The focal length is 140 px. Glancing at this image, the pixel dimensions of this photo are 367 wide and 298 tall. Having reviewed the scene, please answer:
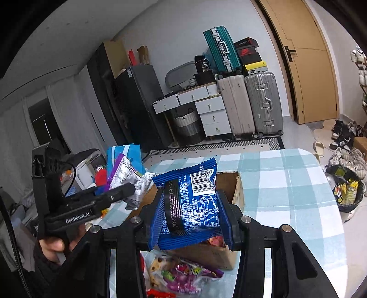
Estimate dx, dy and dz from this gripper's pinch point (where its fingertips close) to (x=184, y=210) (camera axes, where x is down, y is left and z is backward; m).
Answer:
(0.004, 0.006, 0.023)

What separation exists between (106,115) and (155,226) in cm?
344.4

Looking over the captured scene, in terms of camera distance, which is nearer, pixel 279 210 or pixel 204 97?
pixel 279 210

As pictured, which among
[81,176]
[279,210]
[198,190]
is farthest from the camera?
[81,176]

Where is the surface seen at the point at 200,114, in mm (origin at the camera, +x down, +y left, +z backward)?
(-620, -145, -1920)

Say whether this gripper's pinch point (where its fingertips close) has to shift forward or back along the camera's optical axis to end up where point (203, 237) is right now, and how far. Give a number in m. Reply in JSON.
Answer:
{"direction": "back", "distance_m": 0.028}

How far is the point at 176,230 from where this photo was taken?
10.1 cm

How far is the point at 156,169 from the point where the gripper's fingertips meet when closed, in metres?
0.57

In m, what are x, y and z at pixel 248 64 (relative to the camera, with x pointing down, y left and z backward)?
(-1.191, -0.741, -1.382)

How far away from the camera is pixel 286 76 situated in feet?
4.86

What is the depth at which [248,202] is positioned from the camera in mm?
337

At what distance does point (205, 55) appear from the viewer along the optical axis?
5.501ft

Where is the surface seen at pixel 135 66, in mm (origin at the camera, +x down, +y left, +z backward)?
(-1516, 916, -1844)

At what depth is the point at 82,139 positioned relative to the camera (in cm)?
276.1

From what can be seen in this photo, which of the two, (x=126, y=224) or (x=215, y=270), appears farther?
(x=215, y=270)

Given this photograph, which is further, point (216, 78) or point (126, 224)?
point (216, 78)

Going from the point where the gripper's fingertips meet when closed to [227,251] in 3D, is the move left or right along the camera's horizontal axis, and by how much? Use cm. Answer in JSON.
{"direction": "right", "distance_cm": 5.0}

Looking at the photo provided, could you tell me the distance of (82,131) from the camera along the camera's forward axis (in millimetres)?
2756

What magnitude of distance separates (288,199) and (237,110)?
159.9 cm

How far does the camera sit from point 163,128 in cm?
236.6

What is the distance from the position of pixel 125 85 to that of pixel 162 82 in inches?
27.74

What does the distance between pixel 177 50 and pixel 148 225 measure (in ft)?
8.83

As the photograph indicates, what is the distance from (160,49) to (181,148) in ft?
6.32

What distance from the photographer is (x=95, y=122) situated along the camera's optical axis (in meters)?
2.93

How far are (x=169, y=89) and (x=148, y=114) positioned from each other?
0.60 m

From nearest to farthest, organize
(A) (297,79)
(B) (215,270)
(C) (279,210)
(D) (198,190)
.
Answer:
(D) (198,190) < (B) (215,270) < (C) (279,210) < (A) (297,79)

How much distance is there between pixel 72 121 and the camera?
2.49 m
